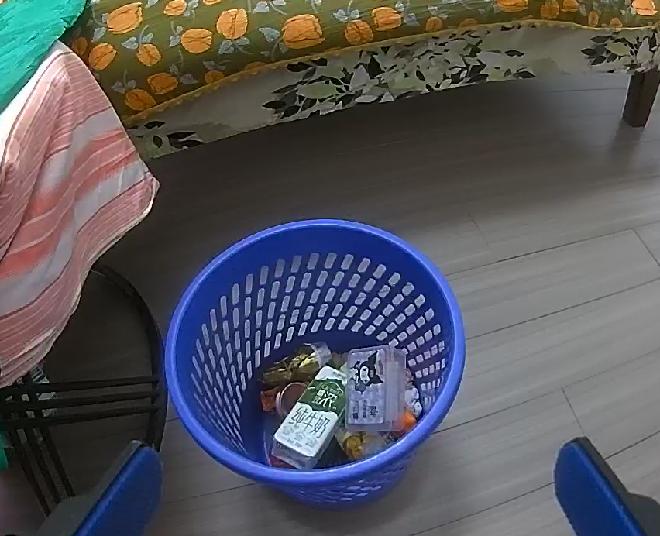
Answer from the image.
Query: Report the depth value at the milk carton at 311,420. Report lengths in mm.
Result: Around 480 mm.
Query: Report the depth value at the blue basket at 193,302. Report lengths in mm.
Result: Around 420 mm.
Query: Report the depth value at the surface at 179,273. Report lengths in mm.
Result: Around 775 mm.
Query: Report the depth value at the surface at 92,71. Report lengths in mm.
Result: Around 531 mm.
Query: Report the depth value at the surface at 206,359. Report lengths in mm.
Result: Around 442 mm.
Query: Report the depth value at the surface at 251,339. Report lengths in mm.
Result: Around 525 mm.
